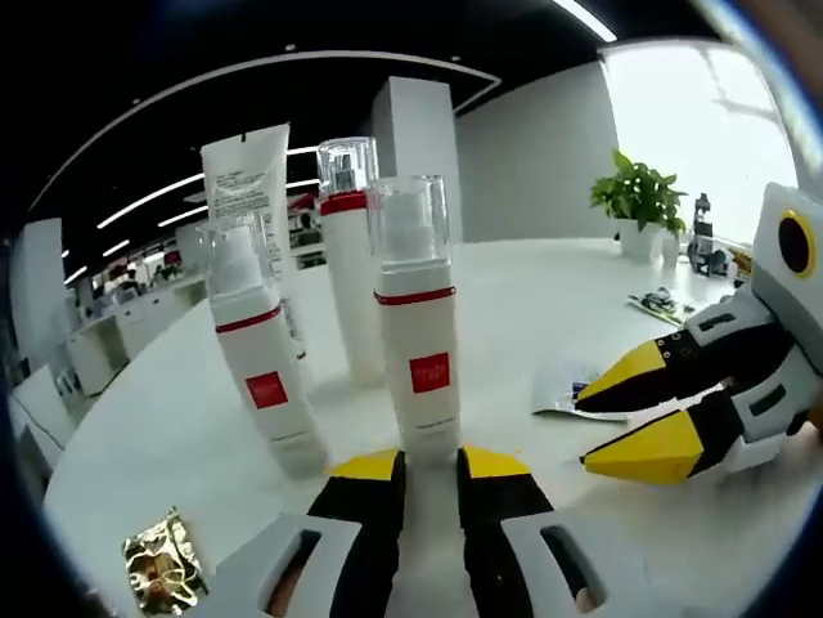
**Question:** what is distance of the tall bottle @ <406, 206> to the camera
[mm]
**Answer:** 86

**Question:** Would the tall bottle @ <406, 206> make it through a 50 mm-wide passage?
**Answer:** Yes.

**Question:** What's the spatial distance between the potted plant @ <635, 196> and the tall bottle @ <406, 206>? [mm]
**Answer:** 959

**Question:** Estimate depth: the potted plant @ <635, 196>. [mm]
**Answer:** 619

